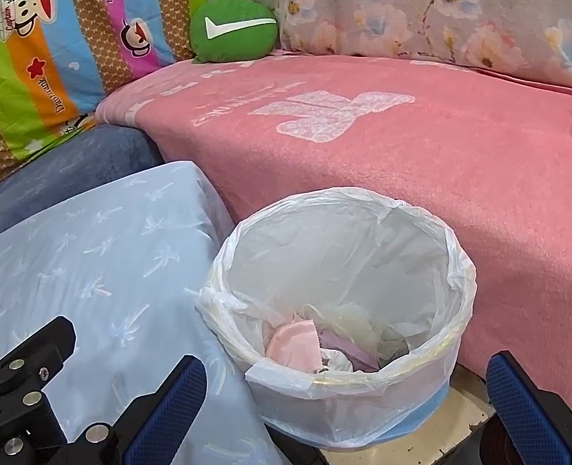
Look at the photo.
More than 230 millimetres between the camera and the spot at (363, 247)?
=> yes
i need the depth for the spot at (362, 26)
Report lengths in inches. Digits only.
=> 37.6
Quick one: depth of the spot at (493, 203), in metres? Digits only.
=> 0.313
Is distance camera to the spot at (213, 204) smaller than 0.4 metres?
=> no
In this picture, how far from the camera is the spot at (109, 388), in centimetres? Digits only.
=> 24.9
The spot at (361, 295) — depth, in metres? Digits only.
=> 0.460
